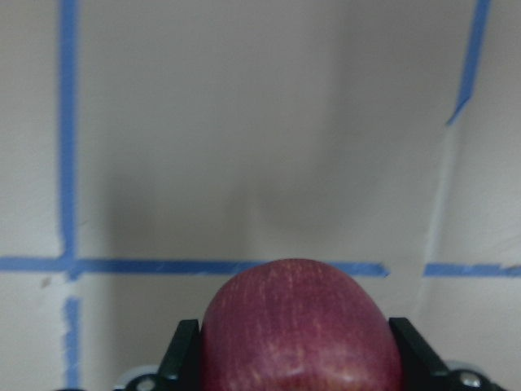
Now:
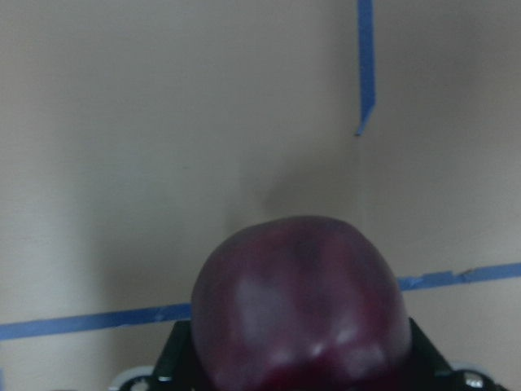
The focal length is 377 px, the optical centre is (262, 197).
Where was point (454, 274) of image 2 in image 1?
[502, 268]
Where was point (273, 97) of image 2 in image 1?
[379, 76]
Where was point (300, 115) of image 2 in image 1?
[401, 98]
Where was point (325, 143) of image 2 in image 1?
[417, 129]
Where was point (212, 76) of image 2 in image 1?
[326, 46]
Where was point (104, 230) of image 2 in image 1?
[197, 181]
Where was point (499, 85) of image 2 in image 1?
out of view
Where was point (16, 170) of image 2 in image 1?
[121, 108]
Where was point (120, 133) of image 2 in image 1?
[228, 87]
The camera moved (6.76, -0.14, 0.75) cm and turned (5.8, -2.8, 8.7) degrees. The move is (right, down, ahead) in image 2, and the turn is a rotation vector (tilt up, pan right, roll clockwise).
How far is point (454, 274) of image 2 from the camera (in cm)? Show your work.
Match in image 1: (502, 268)
Lens distortion: small
Without the rotation = (502, 268) rotated by (-5.8, 2.8, -8.7) degrees = (545, 270)
Disparity in x = 545 − 454 = 91 px
Pixels from centre = 545 − 262 = 283 px
Depth = (focal length × move right − pixels from centre × move ahead) ÷ disparity = (377 × 6.76 − 283 × 0.75) ÷ 91 = (2548.52 − 212.25) ÷ 91 = 2336.27 ÷ 91 = 25.7 cm
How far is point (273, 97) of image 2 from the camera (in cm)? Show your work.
Match in image 1: (379, 76)
Lens distortion: small
Without the rotation = (379, 76) rotated by (-5.8, 2.8, -8.7) degrees = (379, 98)
Disparity in x = 379 − 273 = 106 px
Pixels from centre = 379 − 262 = 117 px
Depth = (focal length × move right − pixels from centre × move ahead) ÷ disparity = (377 × 6.76 − 117 × 0.75) ÷ 106 = (2548.52 − 87.75) ÷ 106 = 2460.77 ÷ 106 = 23.2 cm
